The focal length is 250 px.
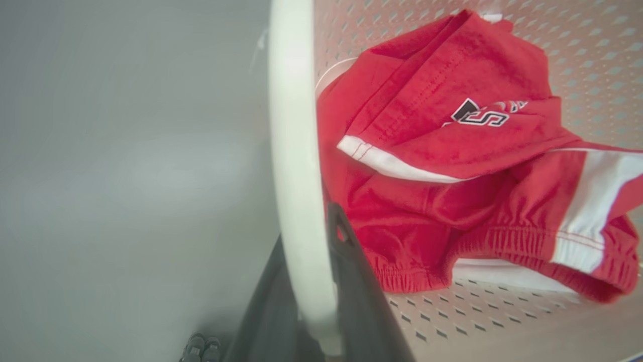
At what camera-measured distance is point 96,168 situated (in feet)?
0.897

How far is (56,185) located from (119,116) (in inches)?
4.28

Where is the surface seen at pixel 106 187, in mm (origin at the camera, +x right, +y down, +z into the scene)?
(-250, -6, 277)

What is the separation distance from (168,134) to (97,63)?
112 mm

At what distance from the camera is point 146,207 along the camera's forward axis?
0.286 m

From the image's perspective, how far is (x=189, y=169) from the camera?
0.291 metres

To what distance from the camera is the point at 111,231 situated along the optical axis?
0.925 feet

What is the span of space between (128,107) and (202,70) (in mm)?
94

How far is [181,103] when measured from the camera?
0.283 m

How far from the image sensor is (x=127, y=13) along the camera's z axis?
268 mm

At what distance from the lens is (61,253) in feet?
0.903

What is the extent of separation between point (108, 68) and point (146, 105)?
59 mm

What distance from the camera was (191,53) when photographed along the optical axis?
0.921 ft

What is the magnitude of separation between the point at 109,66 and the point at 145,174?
0.130 m

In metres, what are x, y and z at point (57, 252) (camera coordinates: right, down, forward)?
(-0.313, 0.071, 0.274)

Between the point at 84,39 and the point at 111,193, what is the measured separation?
7.04 inches

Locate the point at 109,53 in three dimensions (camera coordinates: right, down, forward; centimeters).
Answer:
(-24.2, -16.0, 26.7)

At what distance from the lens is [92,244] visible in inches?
11.02
